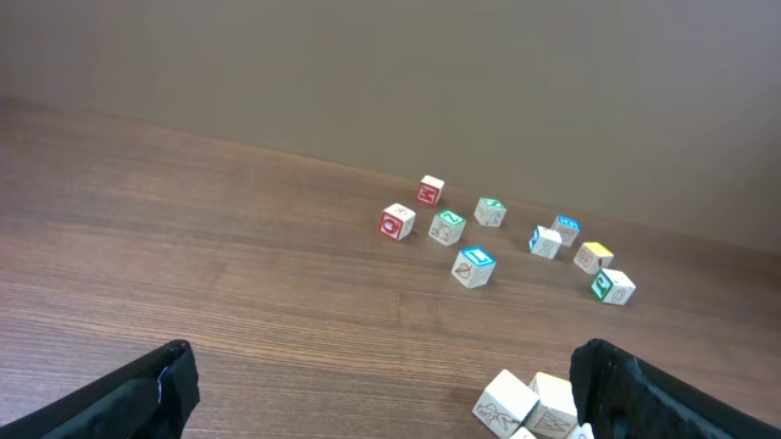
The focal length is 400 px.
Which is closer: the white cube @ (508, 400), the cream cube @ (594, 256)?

white cube

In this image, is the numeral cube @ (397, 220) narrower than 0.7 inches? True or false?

False

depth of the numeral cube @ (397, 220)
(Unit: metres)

0.458

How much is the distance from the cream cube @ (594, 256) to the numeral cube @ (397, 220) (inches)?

10.3

